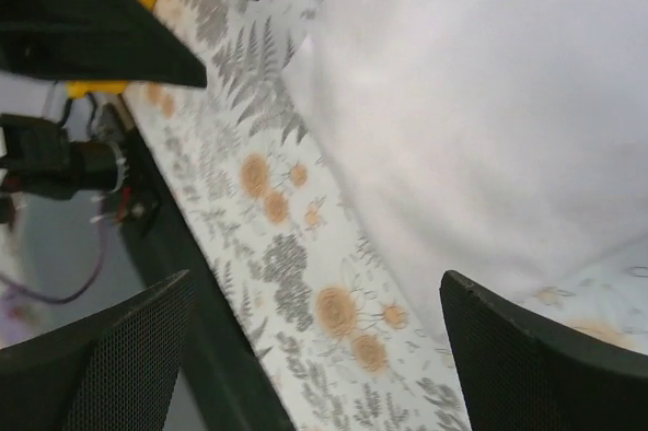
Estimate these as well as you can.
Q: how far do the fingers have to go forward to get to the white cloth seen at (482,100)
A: 14.3 cm ahead.
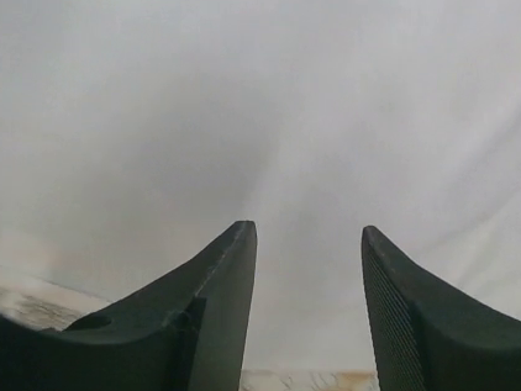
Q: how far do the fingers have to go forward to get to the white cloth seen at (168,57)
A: 7.8 cm ahead.
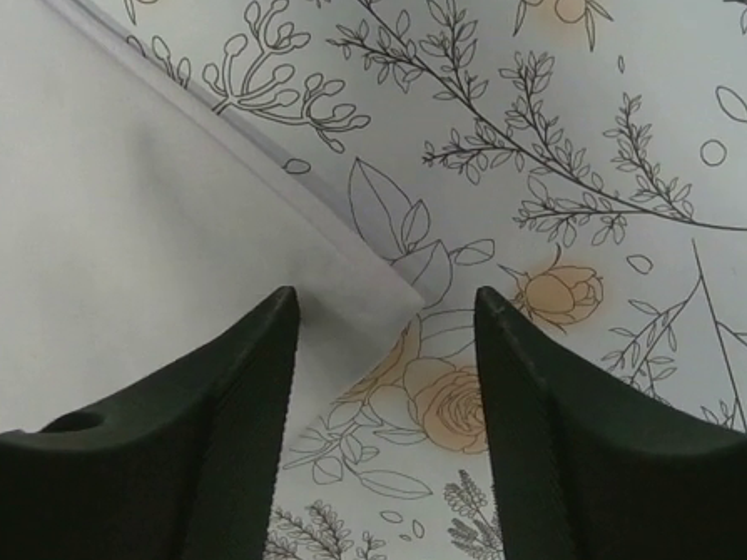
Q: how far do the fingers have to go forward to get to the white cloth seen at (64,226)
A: 1.5 cm ahead.
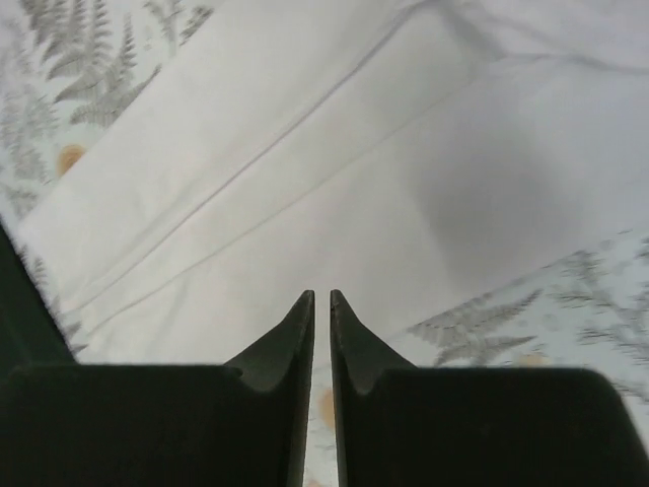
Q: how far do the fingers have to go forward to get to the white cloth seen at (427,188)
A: 9.4 cm ahead.
